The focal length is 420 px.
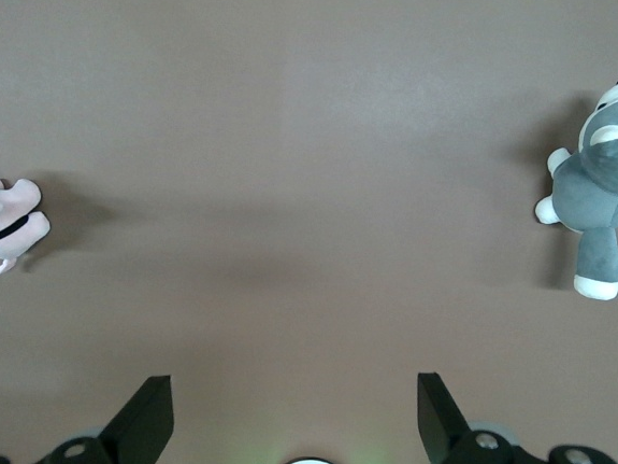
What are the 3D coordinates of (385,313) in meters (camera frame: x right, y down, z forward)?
(0.121, 0.130, 0.657)

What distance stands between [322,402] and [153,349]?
11.54 inches

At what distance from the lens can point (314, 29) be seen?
57.9 centimetres

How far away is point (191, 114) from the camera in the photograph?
24.01 inches

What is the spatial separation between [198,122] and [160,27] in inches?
5.46

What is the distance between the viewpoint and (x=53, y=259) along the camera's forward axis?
66.4 cm

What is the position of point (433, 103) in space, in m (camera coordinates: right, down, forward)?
(0.180, -0.184, 0.591)

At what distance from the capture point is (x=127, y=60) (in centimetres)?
59.9

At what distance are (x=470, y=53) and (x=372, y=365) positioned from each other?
19.54 inches

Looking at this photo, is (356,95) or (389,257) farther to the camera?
(389,257)

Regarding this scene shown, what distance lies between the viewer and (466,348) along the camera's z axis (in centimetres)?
66.2

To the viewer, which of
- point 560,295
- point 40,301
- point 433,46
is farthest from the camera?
point 40,301

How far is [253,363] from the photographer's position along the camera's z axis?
0.685m

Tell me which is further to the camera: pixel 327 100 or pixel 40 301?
pixel 40 301

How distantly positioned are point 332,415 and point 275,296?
8.98 inches

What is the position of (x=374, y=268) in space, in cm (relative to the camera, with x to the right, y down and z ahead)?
(10.2, 5.7, 64.4)

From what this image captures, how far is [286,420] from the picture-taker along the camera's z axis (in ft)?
2.309

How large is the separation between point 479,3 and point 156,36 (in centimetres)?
45.5

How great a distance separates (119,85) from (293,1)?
277 millimetres

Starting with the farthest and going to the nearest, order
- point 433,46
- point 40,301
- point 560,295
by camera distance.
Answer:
point 40,301, point 560,295, point 433,46

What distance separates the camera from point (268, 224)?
63.8cm

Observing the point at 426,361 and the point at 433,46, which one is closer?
the point at 433,46

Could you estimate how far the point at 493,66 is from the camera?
0.576 meters
